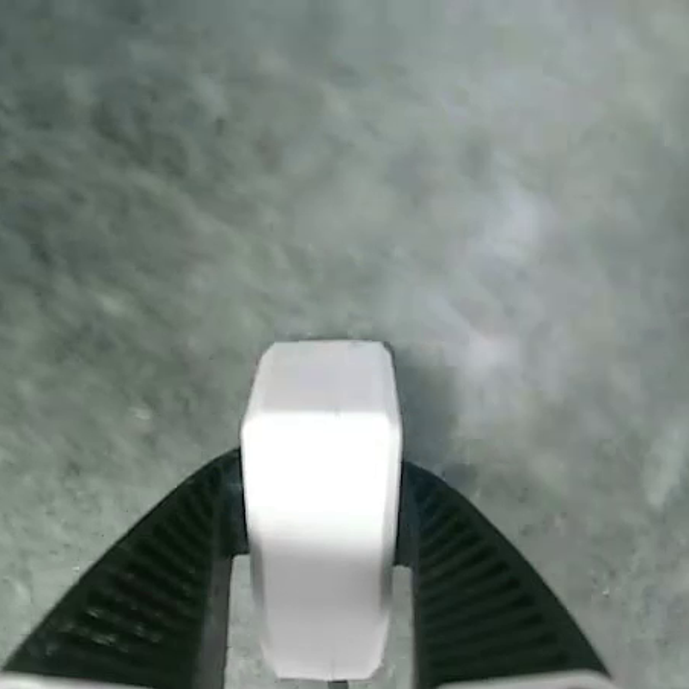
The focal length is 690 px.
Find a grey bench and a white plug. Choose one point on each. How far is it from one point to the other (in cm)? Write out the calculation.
Grey bench: at (592, 183), depth ≈ 10.2 cm
White plug: at (320, 534), depth ≈ 10.4 cm
Difference across the image ≈ 6.6 cm
Depth difference = 10.4 - 10.2 = 0.2 cm
Total distance = √(difference across the image² + depth difference²) = √(6.6² + 0.2²) = 6.6 cm
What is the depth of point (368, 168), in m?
0.10
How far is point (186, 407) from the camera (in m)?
0.12
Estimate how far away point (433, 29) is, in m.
0.09
